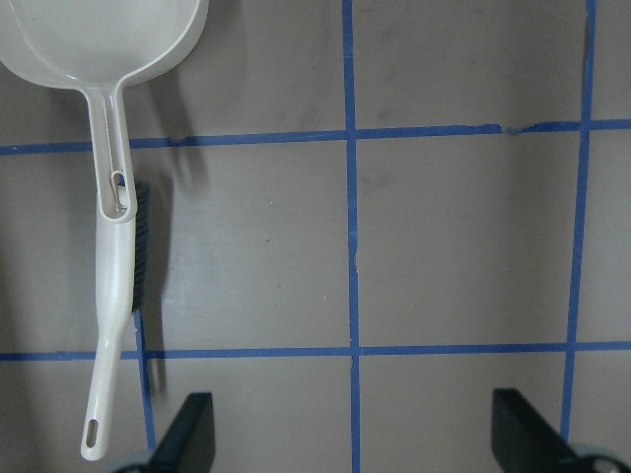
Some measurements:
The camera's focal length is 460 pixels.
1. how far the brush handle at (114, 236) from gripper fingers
35.5 centimetres
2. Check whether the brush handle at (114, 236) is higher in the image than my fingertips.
yes
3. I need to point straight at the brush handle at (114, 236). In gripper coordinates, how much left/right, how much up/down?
21.1 centimetres to the left / 2.9 centimetres up
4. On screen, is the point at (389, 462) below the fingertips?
yes
